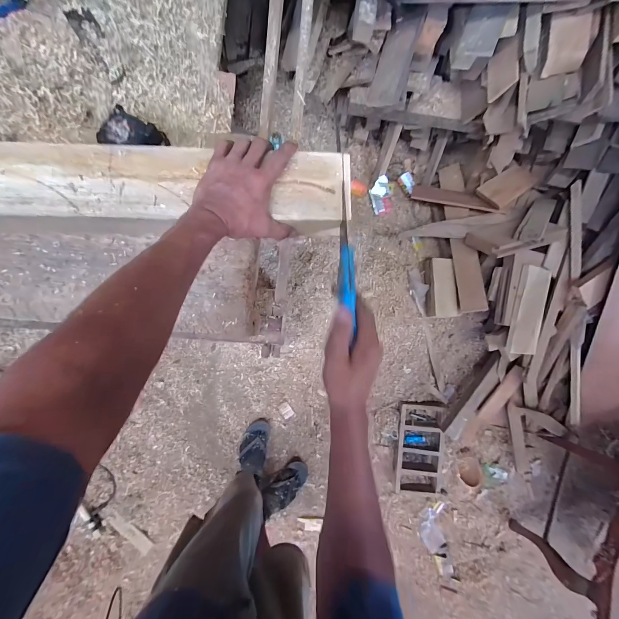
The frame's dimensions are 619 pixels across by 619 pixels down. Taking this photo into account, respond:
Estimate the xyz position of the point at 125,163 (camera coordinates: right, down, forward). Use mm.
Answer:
(-274, -217, 416)

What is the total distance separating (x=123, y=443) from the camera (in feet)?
3.855

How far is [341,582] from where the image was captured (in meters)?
0.312

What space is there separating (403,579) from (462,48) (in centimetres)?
181.1

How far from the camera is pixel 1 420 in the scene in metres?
0.163

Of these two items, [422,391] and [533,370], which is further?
[422,391]

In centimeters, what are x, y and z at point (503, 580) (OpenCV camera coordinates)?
(81.4, 114.0, 117.8)

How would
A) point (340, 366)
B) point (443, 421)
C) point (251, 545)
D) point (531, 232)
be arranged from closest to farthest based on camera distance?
point (340, 366)
point (251, 545)
point (531, 232)
point (443, 421)

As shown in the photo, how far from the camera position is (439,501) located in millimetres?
1175

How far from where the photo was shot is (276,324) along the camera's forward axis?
562mm

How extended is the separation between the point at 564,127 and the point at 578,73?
0.959ft

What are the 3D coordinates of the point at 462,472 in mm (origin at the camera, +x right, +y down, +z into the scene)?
(663, 709, 1215)

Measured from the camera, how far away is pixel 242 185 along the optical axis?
0.383 m

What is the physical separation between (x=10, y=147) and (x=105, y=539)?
1.442m

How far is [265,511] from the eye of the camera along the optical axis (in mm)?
1154

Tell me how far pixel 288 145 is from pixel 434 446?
1252 millimetres

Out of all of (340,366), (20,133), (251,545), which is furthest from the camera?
(251,545)

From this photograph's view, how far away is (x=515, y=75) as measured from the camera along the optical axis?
68.7cm

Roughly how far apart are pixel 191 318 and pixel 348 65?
823 millimetres

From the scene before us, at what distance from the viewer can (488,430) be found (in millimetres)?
1185

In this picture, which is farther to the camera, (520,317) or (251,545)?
(520,317)

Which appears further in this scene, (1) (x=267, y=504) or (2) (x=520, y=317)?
(1) (x=267, y=504)

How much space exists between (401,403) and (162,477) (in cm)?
106.1
